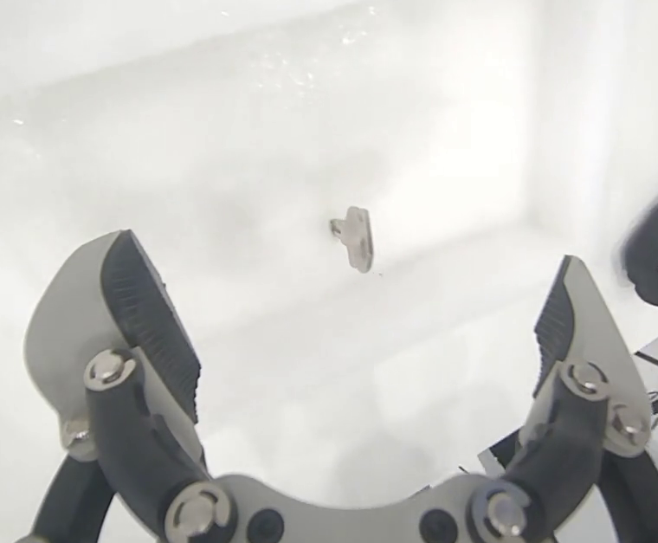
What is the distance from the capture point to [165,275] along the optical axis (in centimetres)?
17.0

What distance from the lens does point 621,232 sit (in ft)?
0.889

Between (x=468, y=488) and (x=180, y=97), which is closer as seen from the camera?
(x=468, y=488)

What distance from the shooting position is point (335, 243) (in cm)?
18.6

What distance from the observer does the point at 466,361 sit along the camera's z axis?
0.973ft

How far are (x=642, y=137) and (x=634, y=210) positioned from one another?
0.184ft

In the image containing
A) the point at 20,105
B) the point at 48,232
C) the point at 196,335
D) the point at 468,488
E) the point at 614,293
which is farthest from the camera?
the point at 614,293

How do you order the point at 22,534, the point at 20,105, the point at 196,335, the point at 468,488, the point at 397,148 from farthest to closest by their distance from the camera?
the point at 22,534
the point at 196,335
the point at 397,148
the point at 20,105
the point at 468,488

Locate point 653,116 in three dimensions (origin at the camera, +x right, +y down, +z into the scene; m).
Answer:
(0.190, -0.090, 0.219)

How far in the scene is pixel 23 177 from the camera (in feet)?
0.436

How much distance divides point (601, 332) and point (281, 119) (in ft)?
0.394

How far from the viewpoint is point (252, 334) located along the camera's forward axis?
7.72 inches

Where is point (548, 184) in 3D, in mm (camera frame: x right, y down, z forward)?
(107, -42, 192)

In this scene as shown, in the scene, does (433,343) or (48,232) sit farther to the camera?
(433,343)

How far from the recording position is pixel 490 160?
0.608ft

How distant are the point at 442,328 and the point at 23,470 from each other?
22.9 cm

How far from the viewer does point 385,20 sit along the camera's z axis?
0.138m

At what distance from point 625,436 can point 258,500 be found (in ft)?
0.231

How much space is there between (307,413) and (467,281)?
0.467 feet

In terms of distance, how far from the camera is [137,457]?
0.244ft

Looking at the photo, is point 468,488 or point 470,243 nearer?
point 468,488

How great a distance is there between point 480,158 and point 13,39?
170 mm

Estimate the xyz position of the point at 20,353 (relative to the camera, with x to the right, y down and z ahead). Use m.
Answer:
(-0.127, 0.034, 0.175)
